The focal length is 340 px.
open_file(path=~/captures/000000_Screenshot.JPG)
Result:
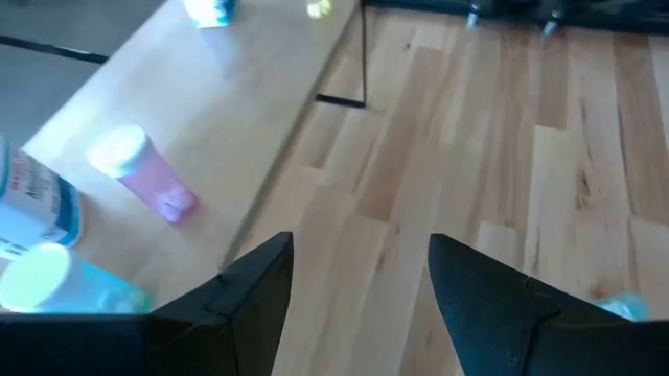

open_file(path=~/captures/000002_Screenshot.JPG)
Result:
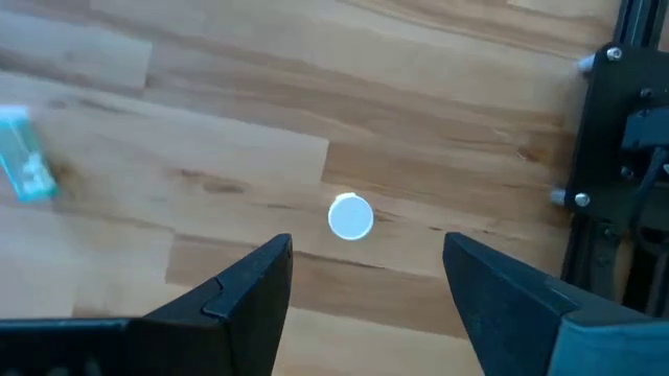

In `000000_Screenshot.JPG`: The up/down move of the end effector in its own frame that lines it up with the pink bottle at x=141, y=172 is 0.6 cm up.
